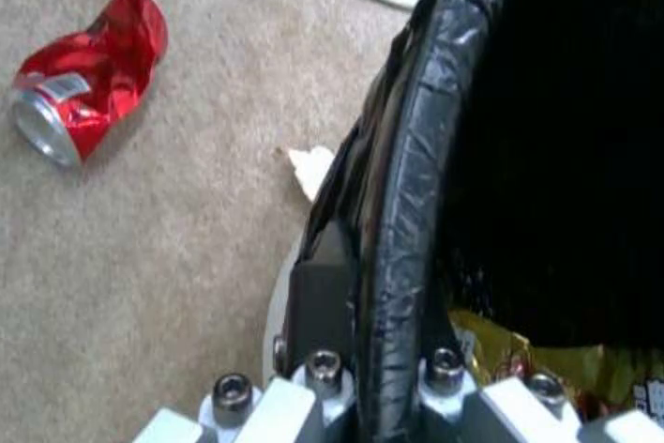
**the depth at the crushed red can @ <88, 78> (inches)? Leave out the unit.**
12.8

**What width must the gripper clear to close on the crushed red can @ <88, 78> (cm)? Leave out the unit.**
7.5

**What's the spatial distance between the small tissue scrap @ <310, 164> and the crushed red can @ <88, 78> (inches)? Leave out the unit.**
7.9

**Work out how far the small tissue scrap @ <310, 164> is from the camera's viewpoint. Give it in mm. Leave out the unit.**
444

